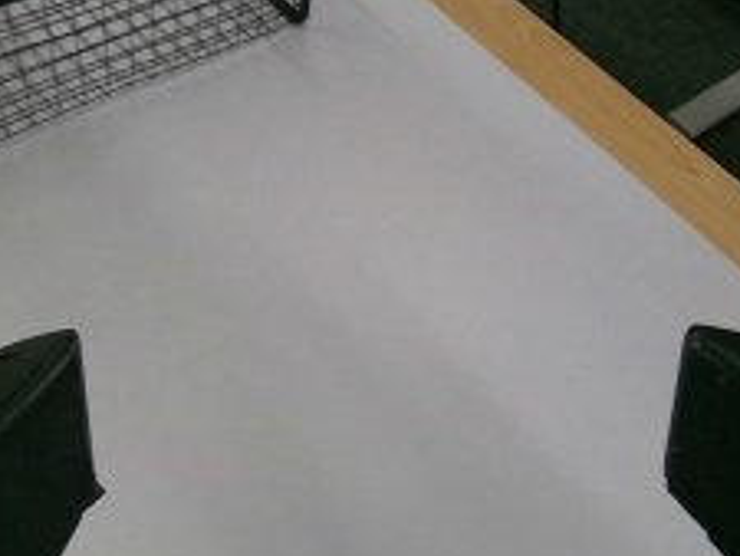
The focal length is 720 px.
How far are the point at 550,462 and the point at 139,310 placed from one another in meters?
0.185

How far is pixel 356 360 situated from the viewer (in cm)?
30.8

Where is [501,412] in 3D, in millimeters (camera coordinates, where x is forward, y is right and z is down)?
(310, 56, 58)

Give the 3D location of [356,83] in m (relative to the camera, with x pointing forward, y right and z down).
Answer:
(0.395, -0.008, -0.105)

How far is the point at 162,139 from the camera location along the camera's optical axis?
34.9cm

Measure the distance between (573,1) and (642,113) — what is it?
1283 mm

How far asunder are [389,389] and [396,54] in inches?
8.08

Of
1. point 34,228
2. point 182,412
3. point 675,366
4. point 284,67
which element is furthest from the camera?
point 284,67

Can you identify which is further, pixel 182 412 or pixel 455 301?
pixel 455 301

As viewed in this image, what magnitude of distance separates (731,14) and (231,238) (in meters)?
1.697

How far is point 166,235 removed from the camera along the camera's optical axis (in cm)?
32.1

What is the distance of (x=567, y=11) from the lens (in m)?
1.577

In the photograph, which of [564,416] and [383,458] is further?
[564,416]

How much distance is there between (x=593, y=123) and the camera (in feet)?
1.419

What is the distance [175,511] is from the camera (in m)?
0.260

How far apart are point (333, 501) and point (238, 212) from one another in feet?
0.464

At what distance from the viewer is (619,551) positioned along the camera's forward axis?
11.36 inches

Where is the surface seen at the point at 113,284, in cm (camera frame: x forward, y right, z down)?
(30.2, -11.1, 0.3)

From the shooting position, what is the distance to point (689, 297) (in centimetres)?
36.1

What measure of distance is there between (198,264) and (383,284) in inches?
3.31

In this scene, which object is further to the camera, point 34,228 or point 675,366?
point 675,366

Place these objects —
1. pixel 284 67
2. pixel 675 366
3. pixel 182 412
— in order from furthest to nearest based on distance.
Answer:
1. pixel 284 67
2. pixel 675 366
3. pixel 182 412

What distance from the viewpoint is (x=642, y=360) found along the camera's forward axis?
1.109 ft
